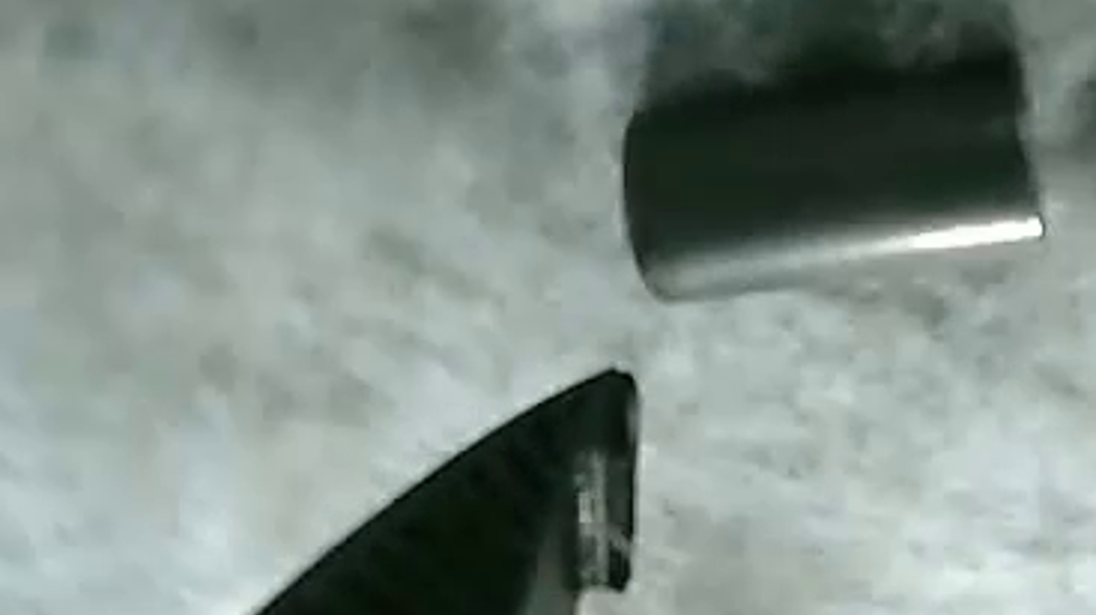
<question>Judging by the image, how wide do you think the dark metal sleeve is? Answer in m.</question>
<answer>0.018 meters</answer>
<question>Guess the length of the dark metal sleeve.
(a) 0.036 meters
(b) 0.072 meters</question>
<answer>a</answer>
